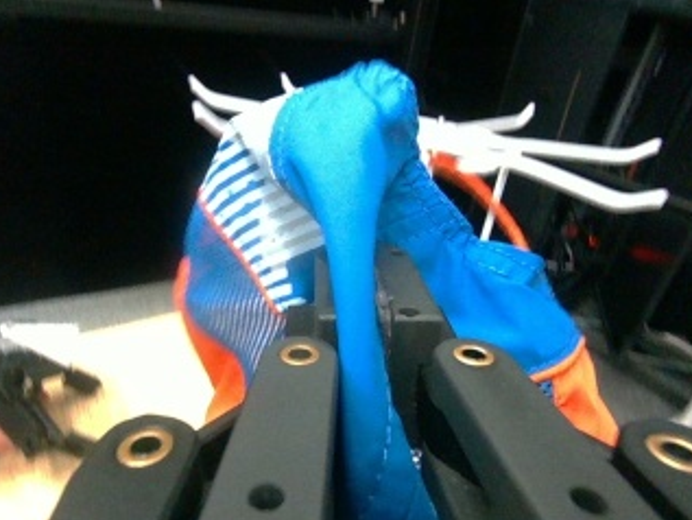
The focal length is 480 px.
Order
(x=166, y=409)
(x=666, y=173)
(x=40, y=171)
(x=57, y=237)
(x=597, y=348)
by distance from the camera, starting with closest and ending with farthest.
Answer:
1. (x=166, y=409)
2. (x=40, y=171)
3. (x=57, y=237)
4. (x=666, y=173)
5. (x=597, y=348)

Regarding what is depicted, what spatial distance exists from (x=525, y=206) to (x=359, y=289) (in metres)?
1.66

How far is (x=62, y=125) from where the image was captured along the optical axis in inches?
50.39

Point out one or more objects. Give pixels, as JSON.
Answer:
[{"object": "blue fabric", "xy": [363, 250]}]

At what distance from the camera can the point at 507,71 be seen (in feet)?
5.10

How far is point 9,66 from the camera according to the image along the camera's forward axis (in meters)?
1.14

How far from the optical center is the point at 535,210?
160.7 centimetres

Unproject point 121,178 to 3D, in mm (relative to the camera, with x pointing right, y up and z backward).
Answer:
(-705, 257, -1435)

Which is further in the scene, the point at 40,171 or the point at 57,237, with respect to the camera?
the point at 57,237

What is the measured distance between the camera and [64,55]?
1.19m

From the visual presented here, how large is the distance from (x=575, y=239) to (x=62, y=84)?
1841 mm

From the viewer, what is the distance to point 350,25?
50.72 inches

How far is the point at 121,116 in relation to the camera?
1344 millimetres

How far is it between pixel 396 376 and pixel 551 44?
1.63 meters

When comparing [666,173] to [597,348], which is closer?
[666,173]

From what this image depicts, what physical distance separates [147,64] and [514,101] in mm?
1141

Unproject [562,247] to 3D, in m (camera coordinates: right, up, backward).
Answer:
(0.821, 0.046, -1.872)

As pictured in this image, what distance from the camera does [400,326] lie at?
0.265ft
